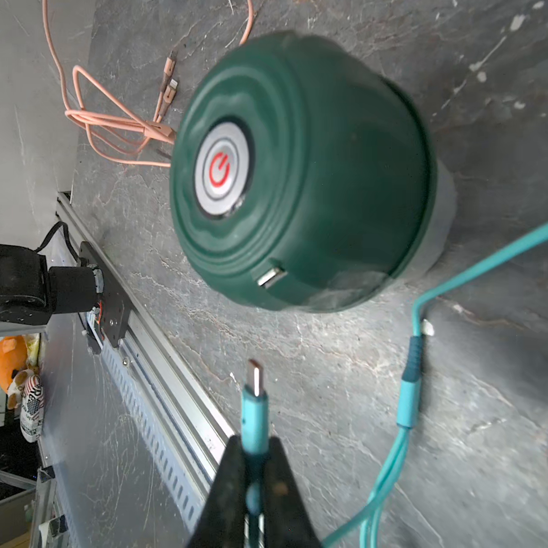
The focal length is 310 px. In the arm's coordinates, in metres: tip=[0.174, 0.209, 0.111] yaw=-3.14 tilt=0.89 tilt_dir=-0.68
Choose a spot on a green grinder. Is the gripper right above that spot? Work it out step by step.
Green grinder: pixel (301, 170)
Where the gripper would land: (391, 381)
Offset right in the picture ≈ 0.022 m, after correcting for the viewing angle (in raw pixels, the point is left of the landing spot)
Offset up in the picture ≈ 0.074 m
Picture right, in the arm's axes = (cos(yaw), sin(yaw)) = (cos(-3.14), sin(-3.14)) = (-1.000, -0.002)
Picture up, in the arm's axes = (-sin(yaw), cos(yaw)) = (0.002, -1.000)
Move = offset right × picture right + offset up × picture up = 0.022 × (-1.000, -0.002) + 0.074 × (0.002, -1.000) = (-0.022, -0.074) m
Target = tip + move = (0.174, 0.209) + (-0.022, -0.074) = (0.152, 0.135) m
Distance to move = √((-0.022)² + (-0.074)²) = 0.077 m
Lined up (within 0.02 m)? 0.077 ≥ 0.02, so no
